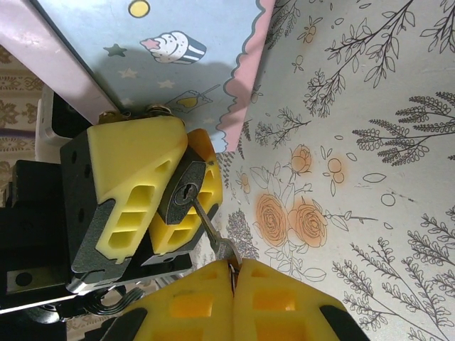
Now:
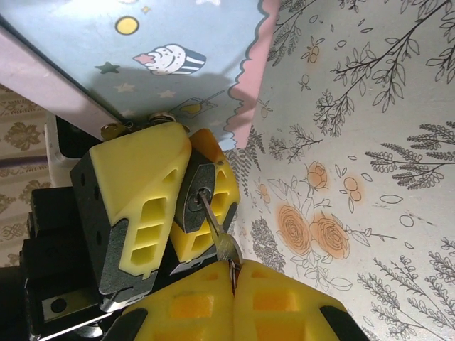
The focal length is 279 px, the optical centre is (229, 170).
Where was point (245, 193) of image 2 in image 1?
[225, 185]
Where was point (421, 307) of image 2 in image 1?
[395, 292]
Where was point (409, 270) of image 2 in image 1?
[386, 252]
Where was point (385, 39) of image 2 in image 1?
[382, 13]
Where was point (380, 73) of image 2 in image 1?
[374, 48]
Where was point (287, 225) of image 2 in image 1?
[265, 215]
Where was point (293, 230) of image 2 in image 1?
[270, 220]
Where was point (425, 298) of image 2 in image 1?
[400, 281]
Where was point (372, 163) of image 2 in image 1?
[358, 141]
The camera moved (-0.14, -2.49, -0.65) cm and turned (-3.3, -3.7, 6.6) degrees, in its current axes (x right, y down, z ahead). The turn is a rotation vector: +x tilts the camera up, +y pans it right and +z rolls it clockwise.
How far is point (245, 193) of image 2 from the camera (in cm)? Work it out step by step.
Same point in image 1: (225, 185)
Lens distortion: small
With the camera's turn undone = (225, 185) rotated by (3.3, 3.7, -6.6) degrees = (244, 168)
Shift in y = 168 − 193 = -25 px
Pixels from centre = 168 − 170 = -2 px
Depth = (focal length × move down − pixels from centre × move ahead) ÷ shift = (279 × (-2.49) − (-2) × (-0.65)) ÷ (-25) = (-694.71 − 1.3) ÷ (-25) = -696.01 ÷ (-25) = 27.8 cm
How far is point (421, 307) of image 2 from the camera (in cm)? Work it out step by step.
Same point in image 1: (395, 292)
Lens distortion: small
With the camera's turn undone = (395, 292) rotated by (3.3, 3.7, -6.6) degrees = (429, 257)
Shift in y = 257 − 307 = -50 px
Pixels from centre = 257 − 170 = 87 px
Depth = (focal length × move down − pixels from centre × move ahead) ÷ shift = (279 × (-2.49) − 87 × (-0.65)) ÷ (-50) = (-694.71 − (-56.55)) ÷ (-50) = -638.16 ÷ (-50) = 12.8 cm
